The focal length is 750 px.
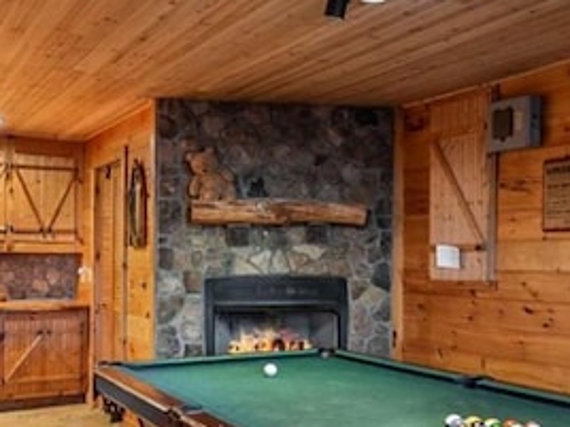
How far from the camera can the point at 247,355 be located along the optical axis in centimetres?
383

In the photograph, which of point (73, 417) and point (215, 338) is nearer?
point (215, 338)

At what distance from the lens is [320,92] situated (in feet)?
16.3

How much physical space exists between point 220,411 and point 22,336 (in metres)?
4.60

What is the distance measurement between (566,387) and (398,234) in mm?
1866

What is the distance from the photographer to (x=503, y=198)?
449 centimetres

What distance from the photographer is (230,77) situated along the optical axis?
4.59 m

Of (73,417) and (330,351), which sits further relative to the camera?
(73,417)

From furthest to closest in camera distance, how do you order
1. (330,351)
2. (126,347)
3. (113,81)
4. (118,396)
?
(126,347)
(113,81)
(330,351)
(118,396)

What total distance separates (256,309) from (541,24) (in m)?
2.76

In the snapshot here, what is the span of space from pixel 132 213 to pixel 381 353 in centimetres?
211

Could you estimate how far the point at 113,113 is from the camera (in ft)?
19.1

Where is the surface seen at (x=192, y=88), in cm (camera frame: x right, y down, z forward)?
(-58, -79, 487)

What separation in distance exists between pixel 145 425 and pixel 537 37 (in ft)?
8.48

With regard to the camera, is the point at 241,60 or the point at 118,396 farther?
the point at 241,60

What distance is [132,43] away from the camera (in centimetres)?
388

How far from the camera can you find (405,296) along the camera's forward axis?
5.40m

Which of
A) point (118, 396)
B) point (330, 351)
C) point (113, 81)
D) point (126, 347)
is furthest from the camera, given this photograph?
point (126, 347)

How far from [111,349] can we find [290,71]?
10.3 ft

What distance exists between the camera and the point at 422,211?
17.3 ft

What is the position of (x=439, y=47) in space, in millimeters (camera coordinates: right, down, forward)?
(795, -845, 3864)

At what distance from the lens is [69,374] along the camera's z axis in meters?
6.89

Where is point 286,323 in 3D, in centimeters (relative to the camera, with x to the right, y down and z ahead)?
(1, 83, 556)
